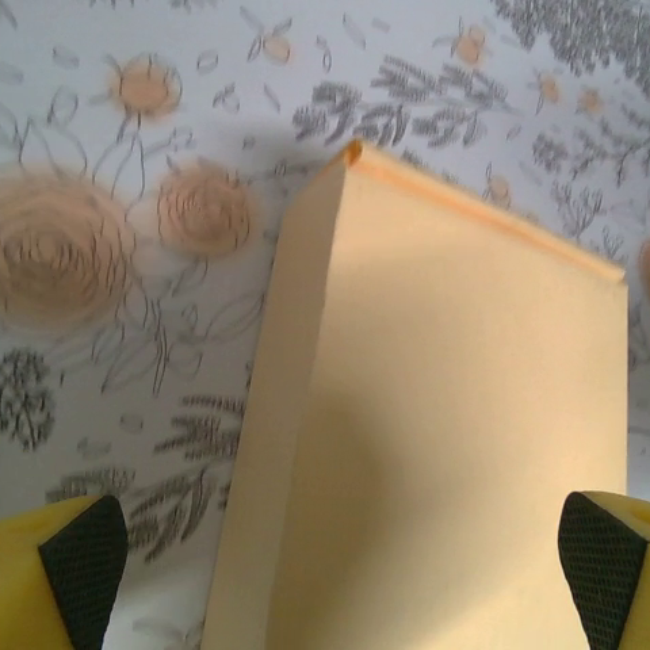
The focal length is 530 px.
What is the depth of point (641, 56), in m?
0.28
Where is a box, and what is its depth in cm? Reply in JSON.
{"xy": [448, 447], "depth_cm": 12.2}
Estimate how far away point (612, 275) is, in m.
0.16
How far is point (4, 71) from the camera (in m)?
0.13
